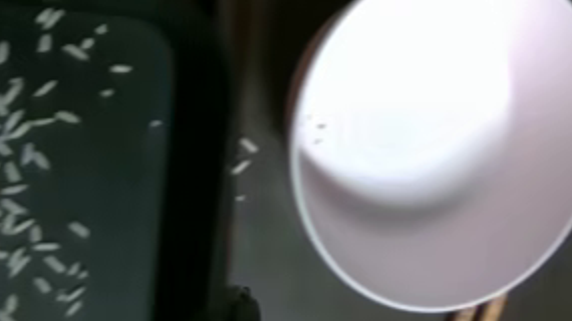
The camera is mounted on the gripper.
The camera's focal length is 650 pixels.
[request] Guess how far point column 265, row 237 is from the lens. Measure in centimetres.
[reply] about 24.5cm
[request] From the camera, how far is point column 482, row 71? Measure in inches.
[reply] about 9.7in
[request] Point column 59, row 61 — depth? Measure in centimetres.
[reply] about 21.1cm
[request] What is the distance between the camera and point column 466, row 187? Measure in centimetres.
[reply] about 25.6cm
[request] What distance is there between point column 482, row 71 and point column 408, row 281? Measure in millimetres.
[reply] about 86mm
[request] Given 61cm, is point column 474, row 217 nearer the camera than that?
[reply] yes
